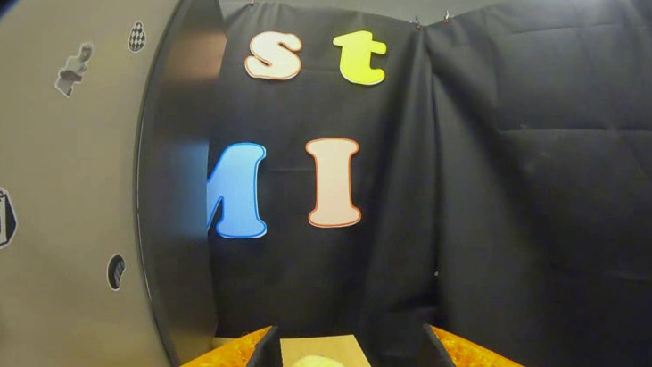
Prompt: Which one's further back, the surface at x=357, y=348 or the surface at x=342, y=112?
(1) the surface at x=357, y=348
(2) the surface at x=342, y=112
Response: 2

Prompt: Which one's further back, the surface at x=322, y=231 or the surface at x=167, y=342?
(1) the surface at x=167, y=342
(2) the surface at x=322, y=231
Response: 2

Prompt: Which one's further back, the surface at x=551, y=262 or the surface at x=415, y=199?
(1) the surface at x=551, y=262
(2) the surface at x=415, y=199
Response: 2

Prompt: Please compute the straight-line distance between the surface at x=167, y=342 and the surface at x=273, y=254.
(1) 45 centimeters
(2) 95 centimeters
(3) 420 centimeters
(4) 200 centimeters
Response: 1

Prompt: Not the pixel distance, the real one: how far is the surface at x=322, y=231 from the surface at x=342, y=112?
(1) 24 centimeters
(2) 9 centimeters
(3) 40 centimeters
(4) 15 centimeters
Response: 3

Prompt: What distance is the surface at x=273, y=254 from the camera at?
(1) 19 centimeters
(2) 37 centimeters
(3) 74 centimeters
(4) 10 centimeters
Response: 3

